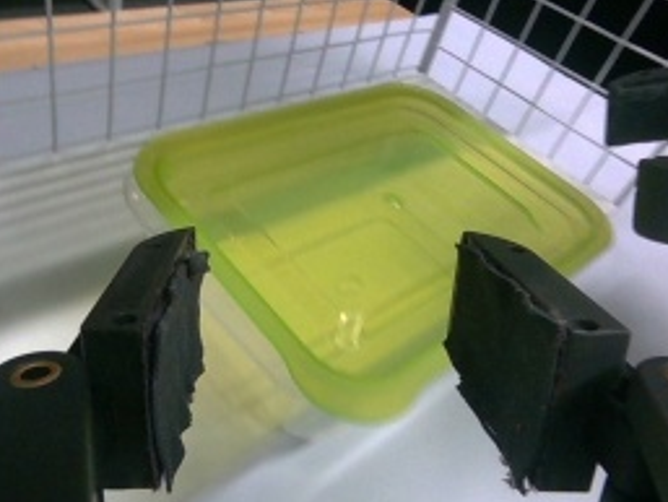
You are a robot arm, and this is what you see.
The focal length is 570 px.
<question>Depth reading at the spot at (401, 107), in cm? Reply in plain English.</question>
<answer>That's 24.7 cm.</answer>
<question>In this image, which is closer: the spot at (554, 133) or the spot at (279, 459)? Reply in plain English.</question>
<answer>Going with the spot at (279, 459).</answer>
<question>Give me the depth of the spot at (209, 185). Use cm. Reply in plain English.</question>
<answer>I'd estimate 19.5 cm.</answer>
<question>the depth at the spot at (115, 472), in cm? Reply in plain English.</question>
<answer>Estimated at 7.2 cm.</answer>
<question>Straight-line distance, the spot at (115, 472) to the spot at (209, 185), in cm? Reply in plain English.</question>
<answer>approx 13.5 cm</answer>
<question>Work out how far the spot at (554, 133) is from the spot at (401, 107). Use cm. Reply in plain English.</question>
<answer>The distance is about 20.3 cm.</answer>
<question>Estimate the camera's range to the spot at (419, 50). Use cm. Reply in plain English.</question>
<answer>It's roughly 43.2 cm from the lens.</answer>
